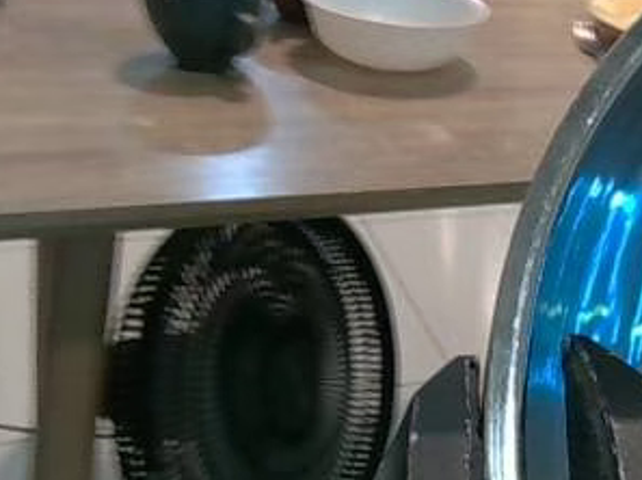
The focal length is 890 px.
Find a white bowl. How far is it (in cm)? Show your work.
Location: (362, 20)
Opposite edges: (307, 13), (472, 32)
Size in pixels = √((472 − 307)² + (32 − 13)²) = 166 px
Real size ≈ 12.6 cm
Distance = focal length × real size / size in pixels = 890 × 12.6 / 166 = 67.6 cm
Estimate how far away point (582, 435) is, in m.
0.08
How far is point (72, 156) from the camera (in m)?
0.49
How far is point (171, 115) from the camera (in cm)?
55.0
